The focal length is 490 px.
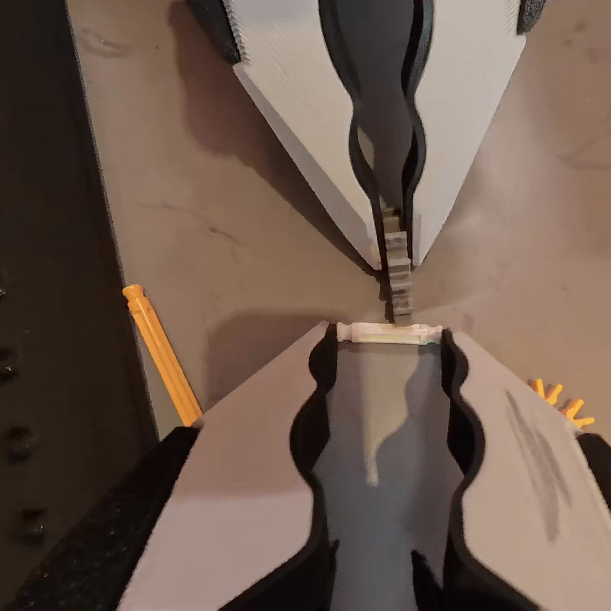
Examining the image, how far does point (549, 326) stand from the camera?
147 mm

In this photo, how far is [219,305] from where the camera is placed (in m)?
0.164

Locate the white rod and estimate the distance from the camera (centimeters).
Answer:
[389, 332], 15.1 centimeters

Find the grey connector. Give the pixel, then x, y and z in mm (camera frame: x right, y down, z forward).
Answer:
[398,280], at (29, -6, 144)

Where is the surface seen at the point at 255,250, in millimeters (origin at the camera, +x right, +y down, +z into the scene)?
(-14, -15, 168)

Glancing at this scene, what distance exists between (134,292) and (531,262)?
126 mm

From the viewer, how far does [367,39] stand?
0.607ft

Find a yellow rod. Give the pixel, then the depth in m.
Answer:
(160, 355), 0.156 m

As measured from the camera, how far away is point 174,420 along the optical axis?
0.155 meters

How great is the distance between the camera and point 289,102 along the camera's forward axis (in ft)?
0.401

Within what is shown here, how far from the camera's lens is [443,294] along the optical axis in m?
0.156

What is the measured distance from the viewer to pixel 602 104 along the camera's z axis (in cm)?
16.7

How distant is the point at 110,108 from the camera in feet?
0.619

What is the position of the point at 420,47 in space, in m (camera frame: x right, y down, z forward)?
(0.027, -0.054, 0.112)
